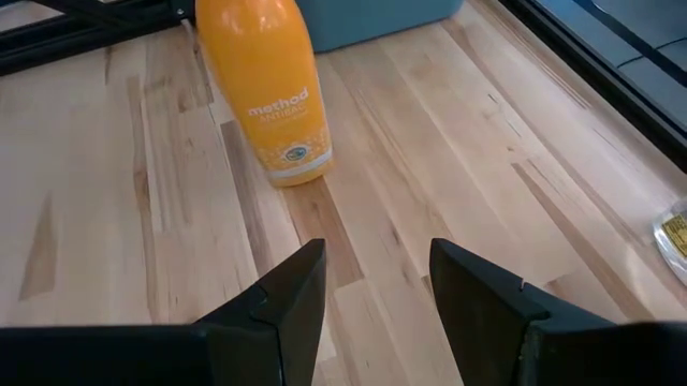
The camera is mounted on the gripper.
range to the orange spray bottle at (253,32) from gripper tips ... 176 millimeters
